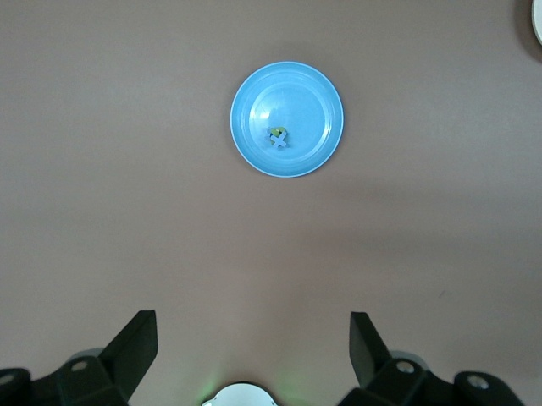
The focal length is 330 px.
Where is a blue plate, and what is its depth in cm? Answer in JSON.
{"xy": [286, 118], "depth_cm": 60.1}
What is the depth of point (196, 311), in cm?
68.7
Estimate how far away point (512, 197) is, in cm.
62.2
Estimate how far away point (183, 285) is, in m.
0.676
